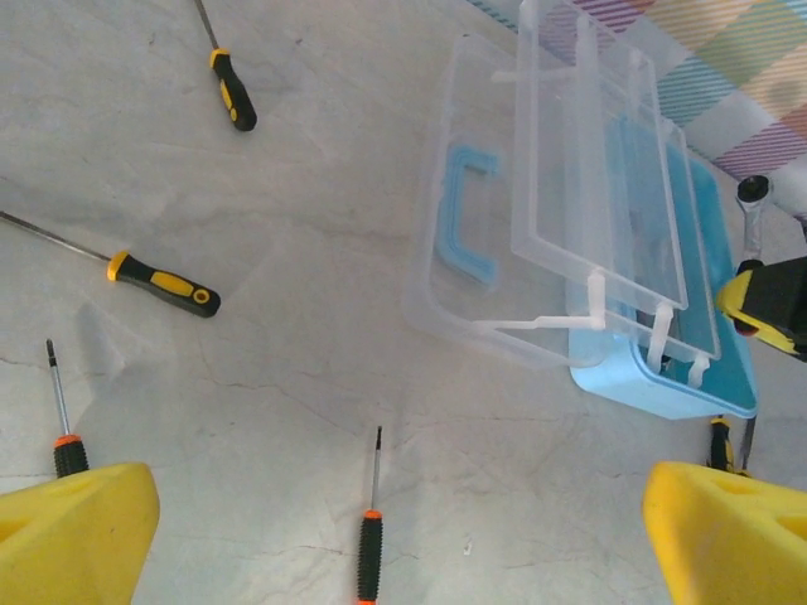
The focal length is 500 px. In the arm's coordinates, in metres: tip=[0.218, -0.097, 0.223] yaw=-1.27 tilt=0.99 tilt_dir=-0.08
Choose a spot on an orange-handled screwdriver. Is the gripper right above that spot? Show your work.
Orange-handled screwdriver: at (371, 538)
Where the gripper would land: (203, 516)
Gap right in the picture ~ 0.092 m
Gap up in the picture ~ -0.012 m
Picture right, in the arm's axes = (cos(yaw), sin(yaw)) = (cos(-1.27), sin(-1.27)) = (0.296, -0.955)
Picture up, in the arm's axes = (-sin(yaw), cos(yaw)) = (0.955, 0.296)
Move = gap right * picture right + gap up * picture up = 0.092 * (0.296, -0.955) + (-0.012) * (0.955, 0.296) = (0.016, -0.091) m
New position = tip + move = (0.218, -0.097) + (0.016, -0.091) = (0.234, -0.188) m
Length of the move = sqrt(0.016**2 + (-0.091)**2) = 0.092 m
Lined up (within 0.02 m)? 0.092 >= 0.02, so no
